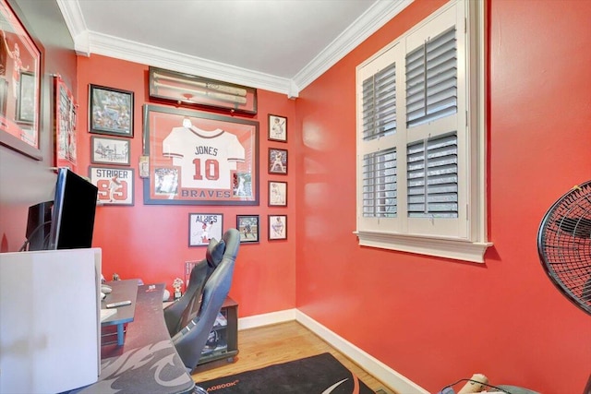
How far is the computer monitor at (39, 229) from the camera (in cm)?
138.2
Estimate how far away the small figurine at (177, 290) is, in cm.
255.7
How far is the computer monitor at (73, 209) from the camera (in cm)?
119.9
